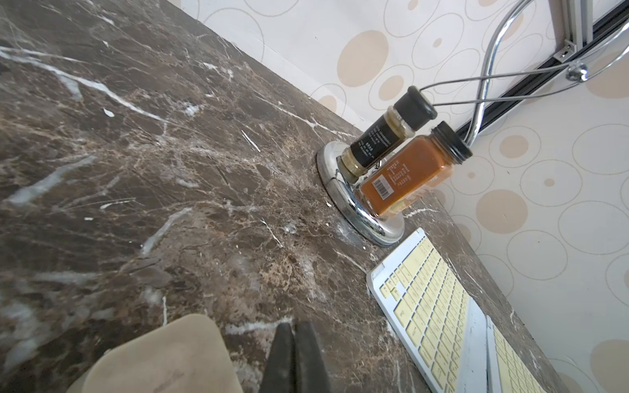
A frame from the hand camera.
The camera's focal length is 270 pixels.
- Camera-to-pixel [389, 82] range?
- Looks like 58.4 centimetres.
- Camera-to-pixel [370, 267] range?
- Looks like 28.3 centimetres.
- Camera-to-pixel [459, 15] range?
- Looks like 51.8 centimetres.
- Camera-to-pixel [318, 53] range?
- Looks like 47.2 centimetres.
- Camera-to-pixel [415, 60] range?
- Looks like 56.5 centimetres.
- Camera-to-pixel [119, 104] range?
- Looks like 16.6 centimetres.
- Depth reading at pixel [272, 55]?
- I'd say 43.7 centimetres.
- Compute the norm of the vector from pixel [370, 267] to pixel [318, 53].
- roughly 36.0 centimetres
